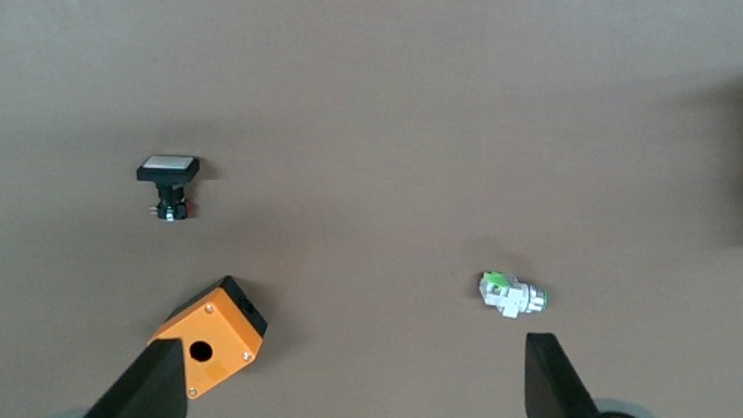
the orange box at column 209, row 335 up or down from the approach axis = down
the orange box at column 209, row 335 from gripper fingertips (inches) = 16.4
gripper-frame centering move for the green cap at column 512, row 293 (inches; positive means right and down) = 4.9, 5.1
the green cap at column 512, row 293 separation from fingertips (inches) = 16.7
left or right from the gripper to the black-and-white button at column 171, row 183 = left
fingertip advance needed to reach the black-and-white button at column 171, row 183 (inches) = 14.7
